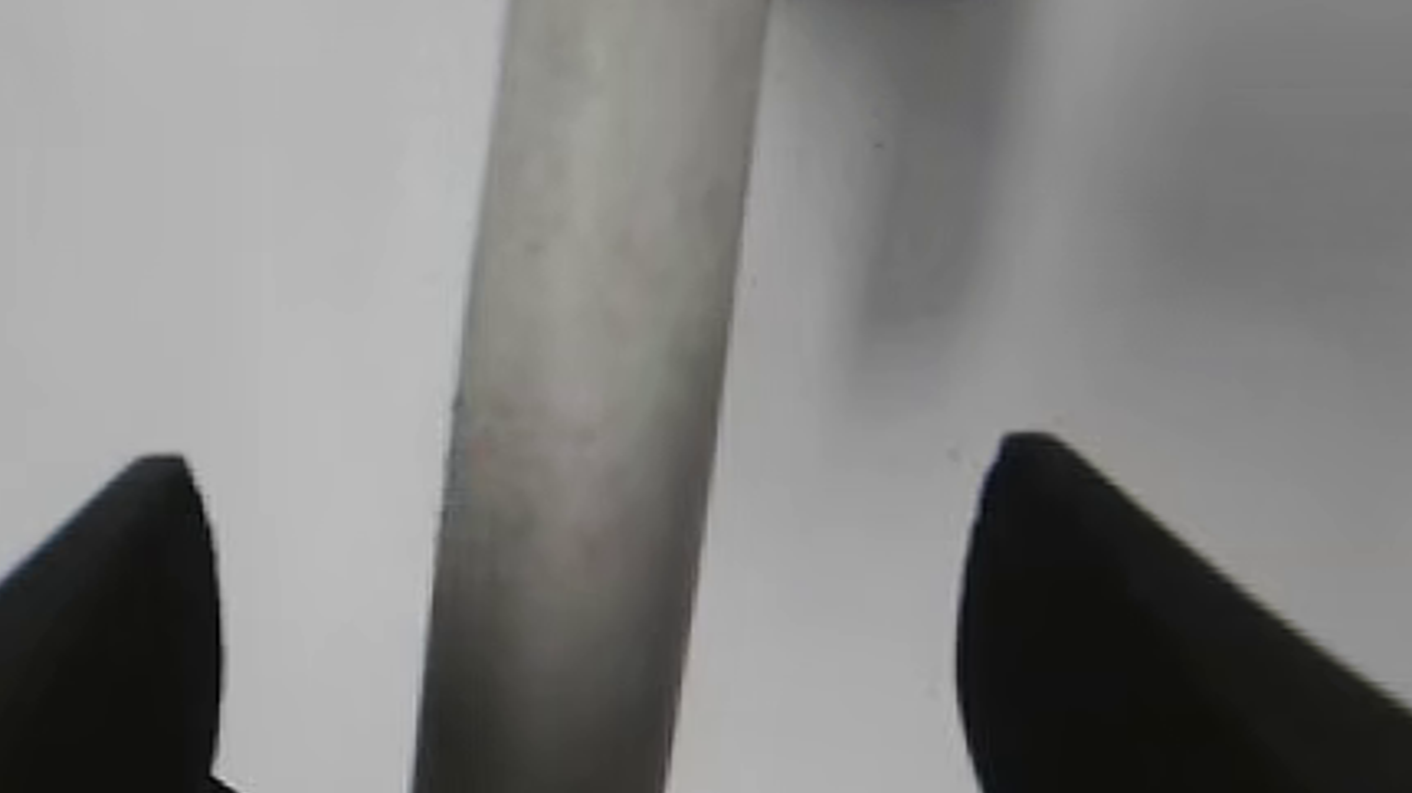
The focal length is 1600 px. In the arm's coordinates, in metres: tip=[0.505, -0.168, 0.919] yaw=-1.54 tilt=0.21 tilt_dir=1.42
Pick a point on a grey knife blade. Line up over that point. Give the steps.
Grey knife blade: pixel (604, 342)
Spot straight below the gripper: (593, 581)
Error right in the picture ≈ 0.002 m
Error up in the picture ≈ 0.023 m
Picture right, in the arm's axes = (cos(yaw), sin(yaw)) = (cos(-1.54), sin(-1.54)) = (0.031, -1.000)
Picture up, in the arm's axes = (-sin(yaw), cos(yaw)) = (1.000, 0.031)
Move = error right * picture right + error up * picture up = 0.002 * (0.031, -1.000) + 0.023 * (1.000, 0.031) = (0.023, -0.001) m
Target = tip + move = (0.505, -0.168) + (0.023, -0.001) = (0.528, -0.169) m
Length of the move = sqrt(0.023^2 + (-0.001)^2) = 0.023 m
Lined up to begin with (within 0.02 m)? 0.023 >= 0.02, so no
